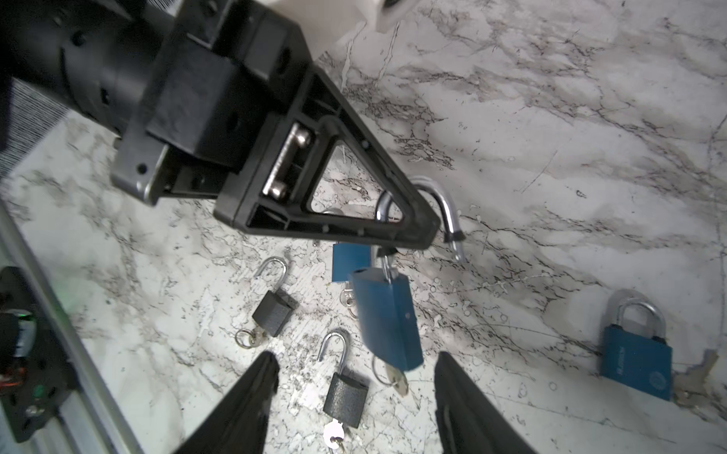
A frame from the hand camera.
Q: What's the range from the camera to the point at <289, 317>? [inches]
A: 10.1 inches
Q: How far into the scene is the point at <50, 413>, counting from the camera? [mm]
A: 267 millimetres
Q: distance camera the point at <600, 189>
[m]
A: 0.239 metres
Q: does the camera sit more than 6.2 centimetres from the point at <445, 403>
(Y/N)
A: Y
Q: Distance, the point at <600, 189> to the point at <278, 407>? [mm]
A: 341 millimetres
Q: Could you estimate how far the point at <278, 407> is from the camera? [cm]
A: 23.6 centimetres
